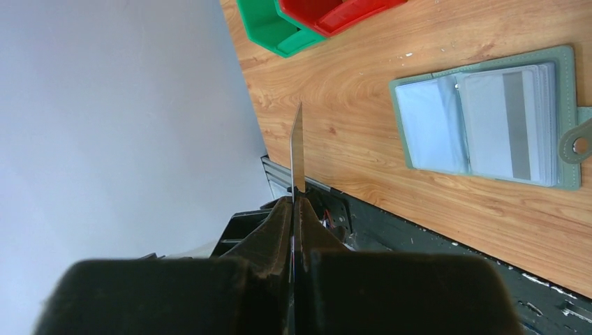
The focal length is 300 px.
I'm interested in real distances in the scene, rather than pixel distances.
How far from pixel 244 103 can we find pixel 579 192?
2.322 ft

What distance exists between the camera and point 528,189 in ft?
0.812

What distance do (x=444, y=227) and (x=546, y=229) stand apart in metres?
0.108

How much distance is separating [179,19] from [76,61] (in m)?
0.238

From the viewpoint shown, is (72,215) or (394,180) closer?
(394,180)

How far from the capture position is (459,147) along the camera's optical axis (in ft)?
0.910

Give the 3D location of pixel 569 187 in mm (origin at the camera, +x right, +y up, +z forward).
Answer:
(202, -16, 217)

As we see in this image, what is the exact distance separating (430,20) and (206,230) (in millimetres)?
737

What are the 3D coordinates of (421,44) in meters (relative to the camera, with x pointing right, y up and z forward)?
(0.121, 0.115, 0.281)

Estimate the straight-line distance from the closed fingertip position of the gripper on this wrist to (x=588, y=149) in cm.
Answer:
18.7

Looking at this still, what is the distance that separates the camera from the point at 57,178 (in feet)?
2.122

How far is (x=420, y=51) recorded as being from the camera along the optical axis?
11.22 inches

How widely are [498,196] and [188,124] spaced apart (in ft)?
2.210

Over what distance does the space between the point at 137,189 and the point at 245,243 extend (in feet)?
2.424

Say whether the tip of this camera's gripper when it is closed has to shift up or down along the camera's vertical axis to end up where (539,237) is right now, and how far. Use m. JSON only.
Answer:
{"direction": "down", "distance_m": 0.044}

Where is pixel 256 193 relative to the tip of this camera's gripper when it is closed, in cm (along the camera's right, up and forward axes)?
(-10.1, -6.3, 73.1)

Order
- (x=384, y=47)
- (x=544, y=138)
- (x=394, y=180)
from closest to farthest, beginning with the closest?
1. (x=544, y=138)
2. (x=384, y=47)
3. (x=394, y=180)

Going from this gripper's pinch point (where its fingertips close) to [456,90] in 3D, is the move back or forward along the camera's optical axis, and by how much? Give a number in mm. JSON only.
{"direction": "forward", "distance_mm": 111}

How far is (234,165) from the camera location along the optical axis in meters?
0.831

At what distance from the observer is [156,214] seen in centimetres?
75.8

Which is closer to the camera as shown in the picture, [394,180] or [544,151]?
[544,151]

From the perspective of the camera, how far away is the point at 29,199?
632 mm

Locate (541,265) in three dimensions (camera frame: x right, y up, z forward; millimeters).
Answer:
(220, -88, 262)

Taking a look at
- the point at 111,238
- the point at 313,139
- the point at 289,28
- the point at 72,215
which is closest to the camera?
the point at 289,28

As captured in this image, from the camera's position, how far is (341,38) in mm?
377

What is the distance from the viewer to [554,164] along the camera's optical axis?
0.216 m

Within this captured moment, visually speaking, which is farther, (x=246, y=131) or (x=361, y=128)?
(x=246, y=131)
